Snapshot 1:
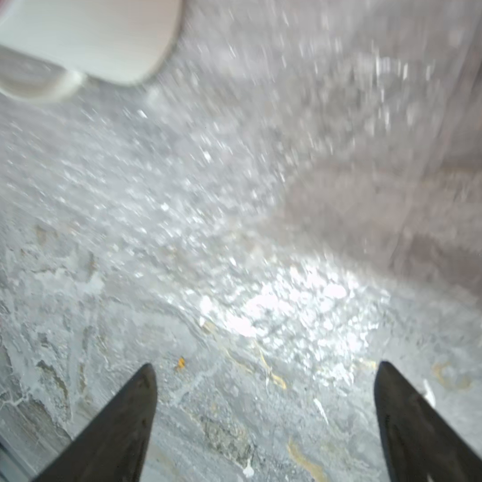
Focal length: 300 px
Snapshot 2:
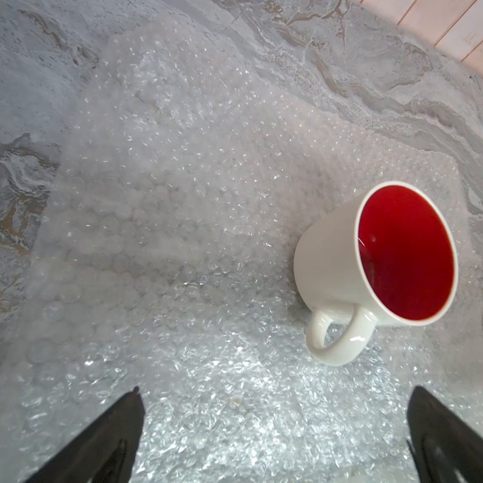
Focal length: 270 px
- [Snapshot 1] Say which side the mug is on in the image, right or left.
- Left.
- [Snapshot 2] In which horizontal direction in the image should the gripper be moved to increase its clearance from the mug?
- Left.
